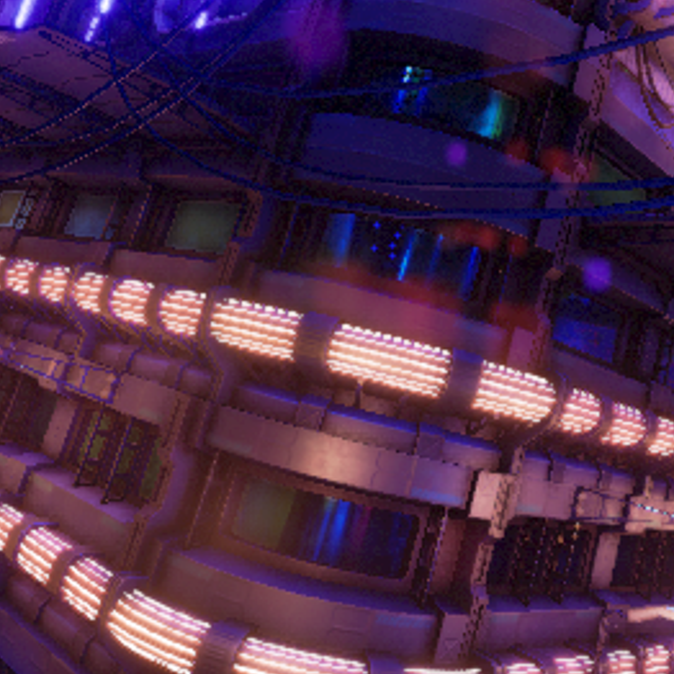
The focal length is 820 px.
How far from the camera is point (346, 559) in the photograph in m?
14.4

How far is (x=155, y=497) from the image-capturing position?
602 inches

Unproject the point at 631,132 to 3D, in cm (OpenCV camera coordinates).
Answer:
(619, -428, 1610)

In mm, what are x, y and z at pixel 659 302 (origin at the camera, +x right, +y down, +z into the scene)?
(7323, -751, 17703)

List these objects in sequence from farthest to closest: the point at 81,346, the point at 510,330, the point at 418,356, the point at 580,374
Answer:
the point at 81,346
the point at 580,374
the point at 510,330
the point at 418,356

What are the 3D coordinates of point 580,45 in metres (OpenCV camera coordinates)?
(4.57, -5.52, 14.43)

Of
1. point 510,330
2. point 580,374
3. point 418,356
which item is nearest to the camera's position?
point 418,356

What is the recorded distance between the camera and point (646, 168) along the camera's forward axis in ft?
56.2

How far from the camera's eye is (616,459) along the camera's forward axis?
17411 mm

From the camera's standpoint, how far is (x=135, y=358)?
58.5 feet

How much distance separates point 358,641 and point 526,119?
9209 mm

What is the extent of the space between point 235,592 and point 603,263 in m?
8.80

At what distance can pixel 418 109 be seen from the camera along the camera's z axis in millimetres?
14845

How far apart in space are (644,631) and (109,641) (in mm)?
11408

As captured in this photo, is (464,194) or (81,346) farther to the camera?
(81,346)

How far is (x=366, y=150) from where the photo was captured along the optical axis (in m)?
14.3

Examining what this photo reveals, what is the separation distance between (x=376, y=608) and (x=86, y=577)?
487 cm

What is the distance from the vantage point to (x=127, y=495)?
1719cm

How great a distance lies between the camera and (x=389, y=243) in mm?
14704

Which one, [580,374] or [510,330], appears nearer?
[510,330]

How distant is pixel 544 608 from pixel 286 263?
26.8 feet

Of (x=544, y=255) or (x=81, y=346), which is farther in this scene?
(x=81, y=346)

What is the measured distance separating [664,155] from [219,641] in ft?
41.6
